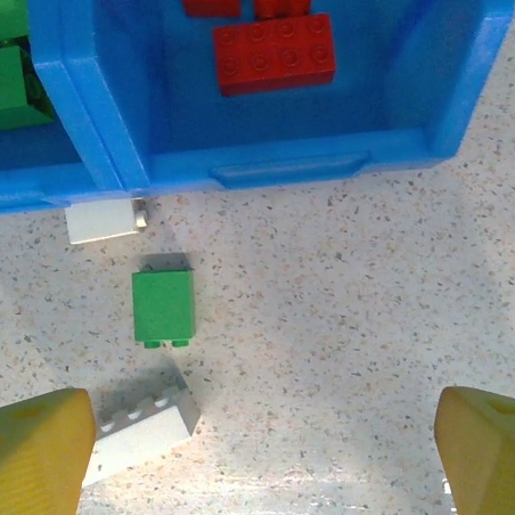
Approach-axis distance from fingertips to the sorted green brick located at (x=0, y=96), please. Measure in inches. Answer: 6.8 in.
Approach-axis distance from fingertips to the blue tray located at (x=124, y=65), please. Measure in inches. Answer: 5.0 in.
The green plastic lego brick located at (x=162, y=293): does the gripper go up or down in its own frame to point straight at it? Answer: Down.
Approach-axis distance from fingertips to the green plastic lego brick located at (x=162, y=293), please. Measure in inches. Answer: 5.5 in.
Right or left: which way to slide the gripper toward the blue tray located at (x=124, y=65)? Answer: Left.
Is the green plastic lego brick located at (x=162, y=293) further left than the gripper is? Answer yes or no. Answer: Yes.
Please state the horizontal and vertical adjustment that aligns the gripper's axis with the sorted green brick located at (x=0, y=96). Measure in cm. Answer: Left 13.6 cm and up 4.0 cm.
